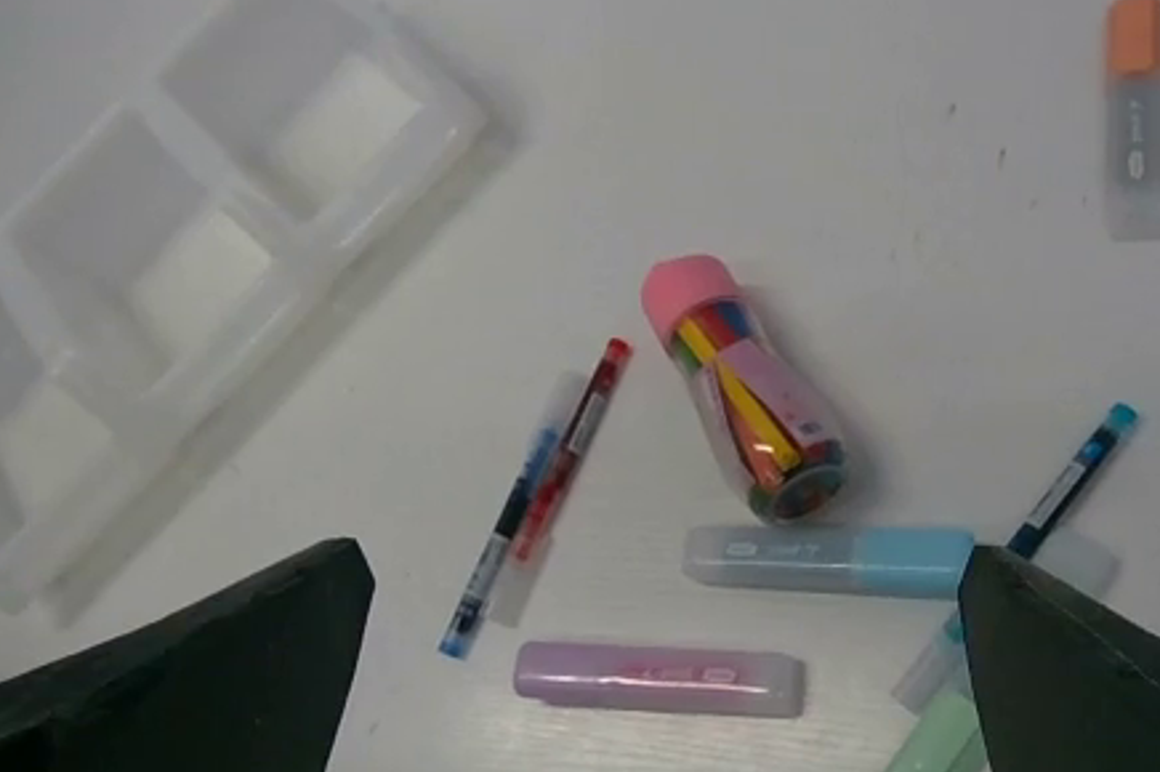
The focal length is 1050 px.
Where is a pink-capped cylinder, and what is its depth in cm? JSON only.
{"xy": [772, 435], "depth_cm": 39.1}
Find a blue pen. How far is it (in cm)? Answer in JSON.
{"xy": [466, 621], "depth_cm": 46.4}
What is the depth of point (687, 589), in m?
0.437
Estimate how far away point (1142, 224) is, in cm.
42.4
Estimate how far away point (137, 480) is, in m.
0.542
